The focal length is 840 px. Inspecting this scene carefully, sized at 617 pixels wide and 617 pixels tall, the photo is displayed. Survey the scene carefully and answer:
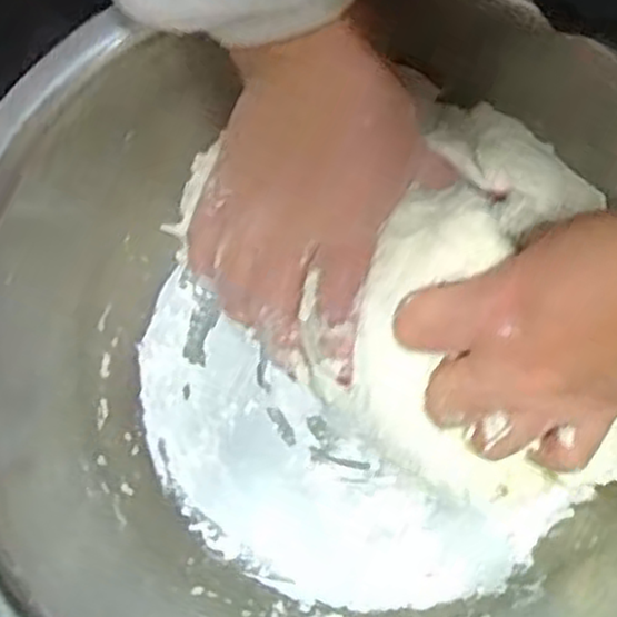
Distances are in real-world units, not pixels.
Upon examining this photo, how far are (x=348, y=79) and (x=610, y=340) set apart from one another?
14.8cm

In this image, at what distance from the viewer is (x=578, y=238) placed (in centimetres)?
30.7

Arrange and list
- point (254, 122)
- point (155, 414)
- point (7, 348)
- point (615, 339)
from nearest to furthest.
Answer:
point (615, 339) → point (254, 122) → point (7, 348) → point (155, 414)

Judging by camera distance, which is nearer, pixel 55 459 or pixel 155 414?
pixel 55 459

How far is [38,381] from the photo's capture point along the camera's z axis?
1.347ft

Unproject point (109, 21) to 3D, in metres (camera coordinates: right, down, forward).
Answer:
(-0.088, -0.131, 0.392)

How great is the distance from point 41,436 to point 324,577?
14.9 cm

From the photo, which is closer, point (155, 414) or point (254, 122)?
point (254, 122)

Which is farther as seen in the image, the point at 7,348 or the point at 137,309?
the point at 137,309

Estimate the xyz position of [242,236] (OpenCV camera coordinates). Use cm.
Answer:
(-2.7, -3.1, 36.6)

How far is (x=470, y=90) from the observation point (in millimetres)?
436

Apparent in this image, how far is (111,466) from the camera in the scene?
43.6 centimetres

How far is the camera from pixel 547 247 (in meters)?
0.32

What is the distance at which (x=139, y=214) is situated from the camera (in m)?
0.46

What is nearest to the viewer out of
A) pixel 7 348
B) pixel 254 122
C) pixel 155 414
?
pixel 254 122

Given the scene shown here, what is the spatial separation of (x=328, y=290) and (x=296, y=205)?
0.04m

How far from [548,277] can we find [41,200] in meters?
0.24

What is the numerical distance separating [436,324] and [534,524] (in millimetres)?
146

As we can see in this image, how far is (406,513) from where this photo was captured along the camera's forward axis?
0.43 m

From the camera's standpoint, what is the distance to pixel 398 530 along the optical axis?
1.393 feet

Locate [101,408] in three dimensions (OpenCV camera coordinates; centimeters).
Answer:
(-10.1, 4.9, 44.4)

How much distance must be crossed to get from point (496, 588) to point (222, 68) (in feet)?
1.03

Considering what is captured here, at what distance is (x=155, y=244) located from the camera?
0.47m
